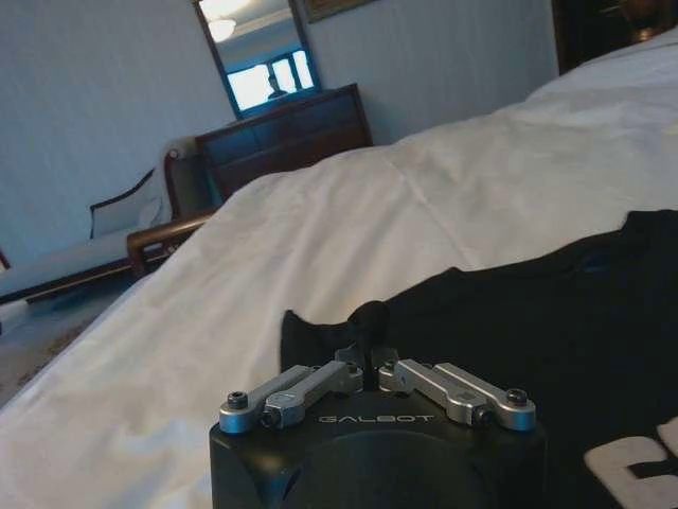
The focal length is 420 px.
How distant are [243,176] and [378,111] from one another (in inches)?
47.19

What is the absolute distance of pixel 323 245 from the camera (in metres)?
0.58

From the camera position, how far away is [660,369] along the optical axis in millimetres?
226

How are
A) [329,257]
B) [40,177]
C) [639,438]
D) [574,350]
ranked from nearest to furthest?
[639,438]
[574,350]
[329,257]
[40,177]

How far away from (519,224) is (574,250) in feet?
0.39

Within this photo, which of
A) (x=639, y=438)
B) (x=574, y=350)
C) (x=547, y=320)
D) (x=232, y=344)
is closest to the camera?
(x=639, y=438)

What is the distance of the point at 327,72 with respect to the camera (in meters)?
3.19

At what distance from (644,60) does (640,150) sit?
61.5 cm

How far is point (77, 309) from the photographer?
3048 millimetres

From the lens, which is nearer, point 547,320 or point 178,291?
point 547,320

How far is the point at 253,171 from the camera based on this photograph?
9.654 feet

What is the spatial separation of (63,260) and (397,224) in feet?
10.12

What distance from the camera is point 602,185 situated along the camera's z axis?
0.48m

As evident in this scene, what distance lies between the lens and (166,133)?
329.6 cm

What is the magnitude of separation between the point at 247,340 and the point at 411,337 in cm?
17.2

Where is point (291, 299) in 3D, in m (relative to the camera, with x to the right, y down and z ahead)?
(-0.052, 0.042, 0.447)

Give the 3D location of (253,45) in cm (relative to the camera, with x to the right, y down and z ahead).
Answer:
(-64.8, -160.1, 309.6)

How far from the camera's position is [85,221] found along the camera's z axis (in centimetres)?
351.7

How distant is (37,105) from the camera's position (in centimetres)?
320.3

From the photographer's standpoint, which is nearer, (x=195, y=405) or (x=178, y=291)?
(x=195, y=405)

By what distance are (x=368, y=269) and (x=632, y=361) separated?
10.58 inches

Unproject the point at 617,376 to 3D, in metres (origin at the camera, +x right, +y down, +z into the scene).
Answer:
(0.153, 0.065, 0.229)

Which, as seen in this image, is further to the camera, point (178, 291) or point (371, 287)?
point (178, 291)
